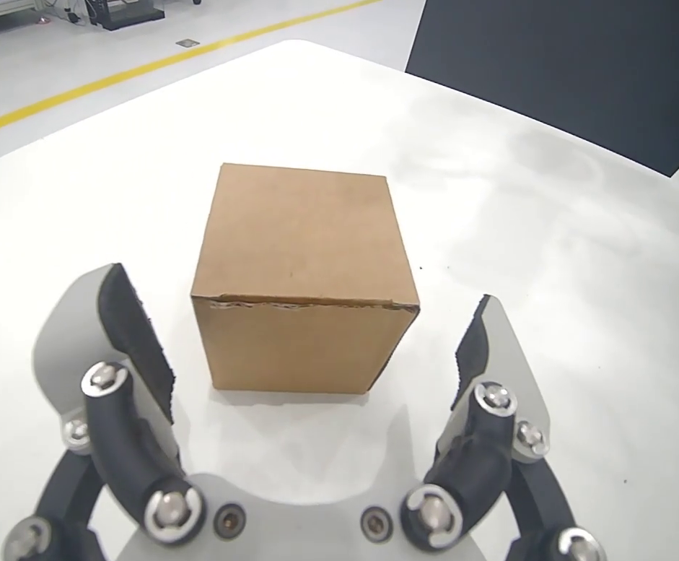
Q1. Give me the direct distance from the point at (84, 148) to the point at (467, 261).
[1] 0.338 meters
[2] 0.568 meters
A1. [1]

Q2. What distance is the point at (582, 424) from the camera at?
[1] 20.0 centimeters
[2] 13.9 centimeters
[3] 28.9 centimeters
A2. [1]

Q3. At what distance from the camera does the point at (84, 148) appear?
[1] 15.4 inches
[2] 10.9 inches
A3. [2]

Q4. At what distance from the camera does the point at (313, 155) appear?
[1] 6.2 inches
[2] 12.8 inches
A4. [2]

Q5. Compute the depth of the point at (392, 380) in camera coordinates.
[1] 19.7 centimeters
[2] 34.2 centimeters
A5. [1]

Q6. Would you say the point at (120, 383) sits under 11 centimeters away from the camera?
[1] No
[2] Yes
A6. [2]

